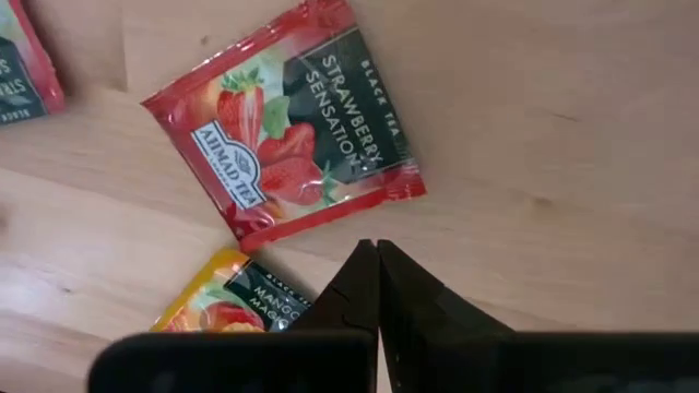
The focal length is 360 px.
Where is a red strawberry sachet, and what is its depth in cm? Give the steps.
Position in the image: (277, 118)
Edges: (240, 42), (320, 223)
Size in the image = √((320 - 240)² + (223 - 42)²) = 198 px
Real size ≈ 6.3 cm
Depth = focal length · real size / size in the image = 360 · 6.3 / 198 = 11.5 cm
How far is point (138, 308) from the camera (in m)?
0.173
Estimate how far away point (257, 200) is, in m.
0.126
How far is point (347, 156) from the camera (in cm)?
11.3
